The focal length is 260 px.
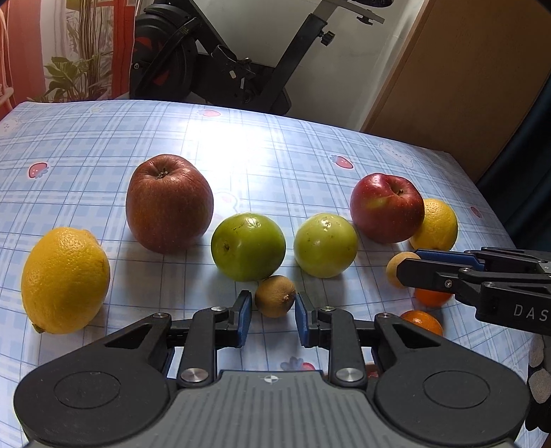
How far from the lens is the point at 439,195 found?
0.356 meters

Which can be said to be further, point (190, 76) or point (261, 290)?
point (190, 76)

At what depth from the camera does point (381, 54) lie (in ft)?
2.803

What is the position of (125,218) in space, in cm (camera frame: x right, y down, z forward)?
(-12.1, -0.6, 18.9)

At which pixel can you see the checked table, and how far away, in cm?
(101, 144), 23.7 cm

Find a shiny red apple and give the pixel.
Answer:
(386, 207)

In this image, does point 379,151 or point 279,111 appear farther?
point 279,111

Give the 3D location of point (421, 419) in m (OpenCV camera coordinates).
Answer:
(0.031, 0.040, 0.038)

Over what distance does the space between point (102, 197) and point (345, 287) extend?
22.0 cm

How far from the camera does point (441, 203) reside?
23.1cm

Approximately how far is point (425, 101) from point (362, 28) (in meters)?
0.703

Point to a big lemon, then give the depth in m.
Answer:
[65, 280], 0.101 m

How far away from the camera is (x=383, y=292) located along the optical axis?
20.9cm

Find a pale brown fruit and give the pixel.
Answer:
(392, 269)

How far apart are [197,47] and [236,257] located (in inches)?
40.56

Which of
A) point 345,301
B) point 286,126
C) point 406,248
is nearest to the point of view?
point 345,301

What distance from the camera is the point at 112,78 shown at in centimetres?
73.4

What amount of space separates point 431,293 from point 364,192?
0.105 meters

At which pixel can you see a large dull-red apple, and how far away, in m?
(169,203), 0.152 m

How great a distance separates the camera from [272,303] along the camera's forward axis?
0.146 meters

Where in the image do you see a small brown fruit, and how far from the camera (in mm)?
[276, 296], 147 mm

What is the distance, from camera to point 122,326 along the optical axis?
0.454ft

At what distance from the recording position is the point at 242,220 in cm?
16.3
